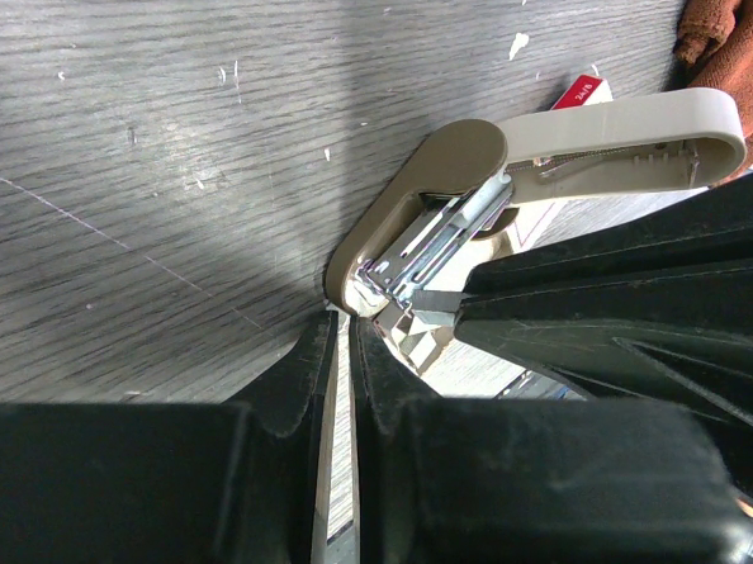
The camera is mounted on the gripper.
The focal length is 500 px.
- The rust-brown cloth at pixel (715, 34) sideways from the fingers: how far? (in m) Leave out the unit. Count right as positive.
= 0.176
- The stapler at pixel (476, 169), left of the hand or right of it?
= right
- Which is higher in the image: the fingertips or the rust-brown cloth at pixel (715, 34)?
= the rust-brown cloth at pixel (715, 34)
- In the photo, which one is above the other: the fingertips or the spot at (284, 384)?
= the fingertips
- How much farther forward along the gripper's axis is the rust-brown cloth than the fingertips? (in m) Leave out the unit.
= 0.151
